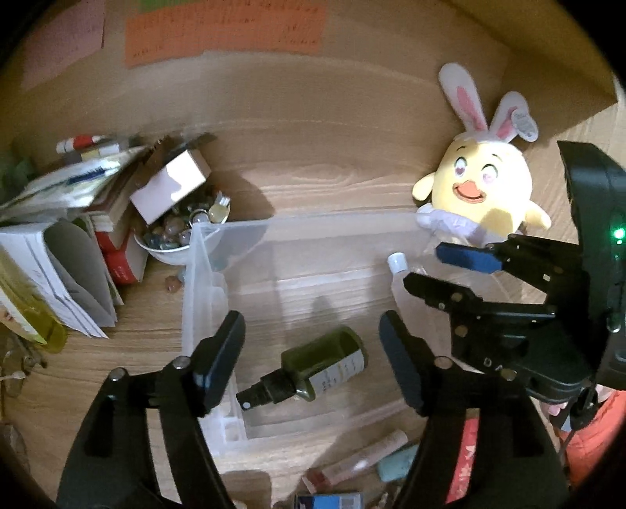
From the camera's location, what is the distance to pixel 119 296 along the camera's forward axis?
0.183 meters

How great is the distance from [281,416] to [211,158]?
265 millimetres

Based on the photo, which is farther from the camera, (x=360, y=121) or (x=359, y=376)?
(x=360, y=121)

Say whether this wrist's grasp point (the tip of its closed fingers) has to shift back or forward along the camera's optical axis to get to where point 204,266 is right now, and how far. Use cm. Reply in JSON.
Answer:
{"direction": "forward", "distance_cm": 4.4}

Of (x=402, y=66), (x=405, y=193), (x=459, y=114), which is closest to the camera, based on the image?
(x=402, y=66)

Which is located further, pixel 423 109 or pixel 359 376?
pixel 423 109

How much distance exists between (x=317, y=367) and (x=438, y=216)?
0.211 metres

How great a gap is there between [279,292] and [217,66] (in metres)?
0.242

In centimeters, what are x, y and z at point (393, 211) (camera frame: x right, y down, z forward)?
(13.4, -7.0, 38.0)

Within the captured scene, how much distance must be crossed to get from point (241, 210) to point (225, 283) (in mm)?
117

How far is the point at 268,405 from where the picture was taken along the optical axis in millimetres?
156

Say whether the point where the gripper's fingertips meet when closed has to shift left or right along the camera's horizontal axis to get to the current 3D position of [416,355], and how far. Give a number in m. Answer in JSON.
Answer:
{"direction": "right", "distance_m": 0.038}

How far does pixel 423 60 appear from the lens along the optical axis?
20.8 centimetres

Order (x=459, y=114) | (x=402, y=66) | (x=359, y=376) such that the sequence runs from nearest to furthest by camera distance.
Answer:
(x=359, y=376), (x=402, y=66), (x=459, y=114)

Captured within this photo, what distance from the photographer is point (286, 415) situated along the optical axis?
0.151m

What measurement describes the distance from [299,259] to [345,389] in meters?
0.126

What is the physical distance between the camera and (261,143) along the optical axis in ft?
0.820

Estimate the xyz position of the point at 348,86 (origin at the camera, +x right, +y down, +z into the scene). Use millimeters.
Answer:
(41, -190, 225)

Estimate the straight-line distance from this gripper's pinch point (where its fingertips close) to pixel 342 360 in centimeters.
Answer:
4.6

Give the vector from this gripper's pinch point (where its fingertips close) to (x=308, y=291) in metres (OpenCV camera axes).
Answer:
(-0.004, 0.003, 0.109)

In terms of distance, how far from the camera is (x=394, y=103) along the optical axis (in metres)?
0.250

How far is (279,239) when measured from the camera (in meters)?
0.204

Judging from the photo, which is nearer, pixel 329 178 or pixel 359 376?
pixel 359 376

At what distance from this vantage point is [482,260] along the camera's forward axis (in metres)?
0.144

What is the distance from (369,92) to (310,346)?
27.6 centimetres

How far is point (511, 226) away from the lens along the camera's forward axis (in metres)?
0.226

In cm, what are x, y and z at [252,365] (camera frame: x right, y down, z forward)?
(-4.9, 9.2, 17.8)
